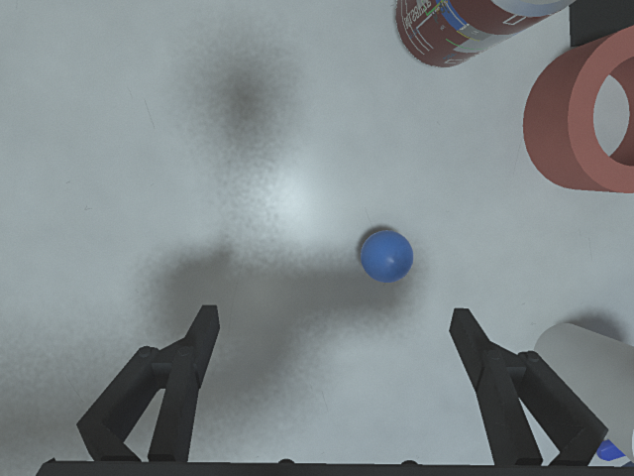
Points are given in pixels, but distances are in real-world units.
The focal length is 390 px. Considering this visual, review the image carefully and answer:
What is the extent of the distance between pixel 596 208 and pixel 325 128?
0.24m

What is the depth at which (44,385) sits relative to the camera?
0.990 ft

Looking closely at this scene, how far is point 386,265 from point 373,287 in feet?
0.16

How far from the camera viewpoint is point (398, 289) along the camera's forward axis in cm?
32.6

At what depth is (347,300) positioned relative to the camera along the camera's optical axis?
12.66 inches

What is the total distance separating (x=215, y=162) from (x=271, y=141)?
0.146ft

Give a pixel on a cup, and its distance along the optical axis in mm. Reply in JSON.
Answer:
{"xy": [595, 376], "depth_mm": 282}

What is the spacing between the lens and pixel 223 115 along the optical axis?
28.4 centimetres

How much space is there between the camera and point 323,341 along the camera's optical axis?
32.5 cm

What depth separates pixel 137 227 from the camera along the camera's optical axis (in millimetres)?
290

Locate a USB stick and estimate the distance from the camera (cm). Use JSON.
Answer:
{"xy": [608, 451], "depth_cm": 37.2}

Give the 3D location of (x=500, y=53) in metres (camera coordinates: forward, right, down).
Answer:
(0.302, 0.142, -0.143)

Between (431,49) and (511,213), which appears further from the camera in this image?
(511,213)

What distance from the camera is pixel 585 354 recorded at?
0.30 meters

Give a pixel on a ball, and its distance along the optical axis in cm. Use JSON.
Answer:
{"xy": [386, 256], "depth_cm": 27.8}

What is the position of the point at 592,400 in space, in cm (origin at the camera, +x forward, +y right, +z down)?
(27.9, 19.7, 11.6)

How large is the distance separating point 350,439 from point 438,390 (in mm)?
89

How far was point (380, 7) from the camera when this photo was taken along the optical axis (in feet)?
0.94

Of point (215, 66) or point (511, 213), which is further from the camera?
point (511, 213)

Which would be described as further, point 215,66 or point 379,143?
point 379,143
